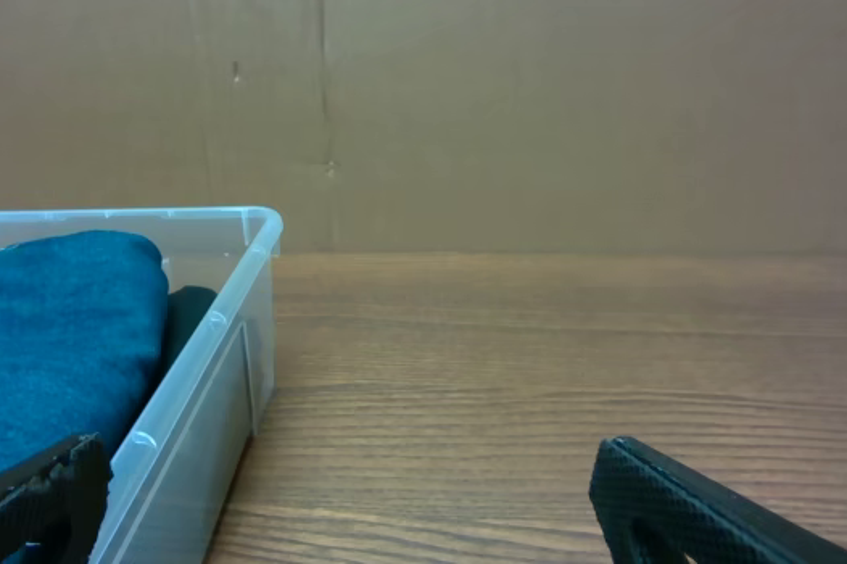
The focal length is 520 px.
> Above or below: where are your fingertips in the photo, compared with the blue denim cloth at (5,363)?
below
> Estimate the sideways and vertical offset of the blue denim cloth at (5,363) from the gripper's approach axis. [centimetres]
16.8 cm to the left, then 7.4 cm down
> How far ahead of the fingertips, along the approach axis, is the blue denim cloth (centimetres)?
approximately 13.7 cm
